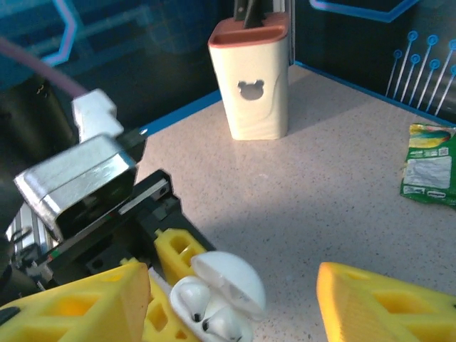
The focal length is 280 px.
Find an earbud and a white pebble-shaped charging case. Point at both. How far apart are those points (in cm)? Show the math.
Earbud: pixel (195, 295), depth: about 14.1 cm
White pebble-shaped charging case: pixel (235, 284), depth: about 13.4 cm
Gap across the image: about 2.2 cm
Depth gap = 14.1 - 13.4 = 0.7 cm
Distance = sqrt(gap across the image^2 + depth gap^2) = sqrt(2.2^2 + 0.7^2) = 2.3 cm
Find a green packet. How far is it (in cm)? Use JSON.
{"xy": [429, 172], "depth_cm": 42.7}
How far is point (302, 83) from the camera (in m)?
0.706
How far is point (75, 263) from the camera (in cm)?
15.4
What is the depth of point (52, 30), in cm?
51.1
